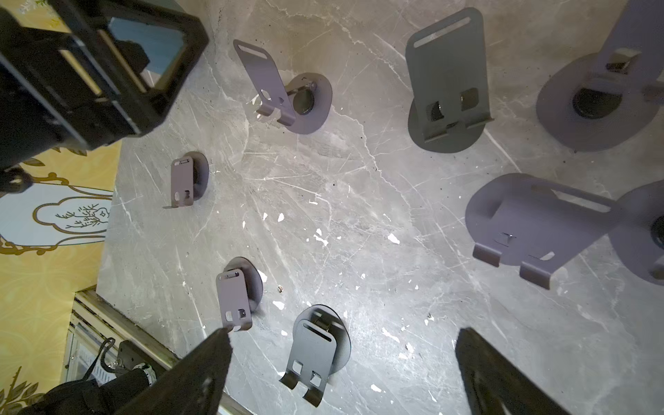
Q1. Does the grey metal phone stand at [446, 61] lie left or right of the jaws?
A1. Right

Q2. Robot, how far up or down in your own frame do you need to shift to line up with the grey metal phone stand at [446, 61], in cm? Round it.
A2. 10 cm up

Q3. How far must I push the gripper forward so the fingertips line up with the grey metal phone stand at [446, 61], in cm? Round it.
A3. 16 cm

